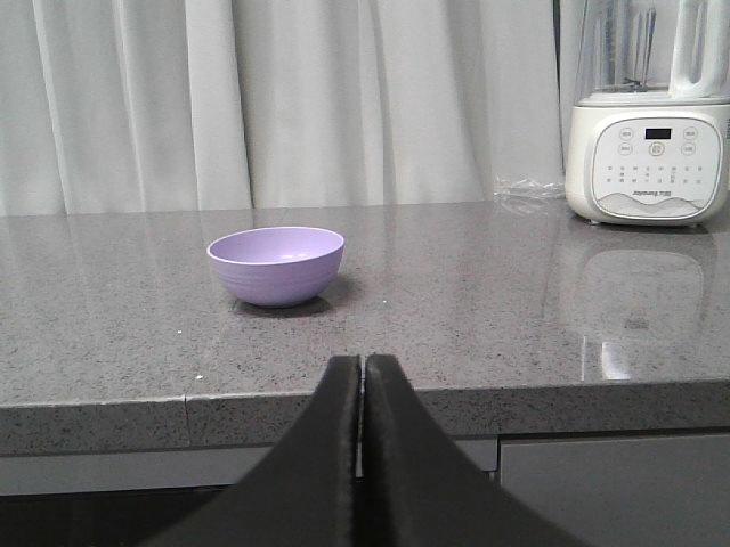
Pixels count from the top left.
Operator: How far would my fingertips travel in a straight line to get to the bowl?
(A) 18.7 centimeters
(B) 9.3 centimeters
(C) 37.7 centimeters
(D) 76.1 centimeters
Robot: C
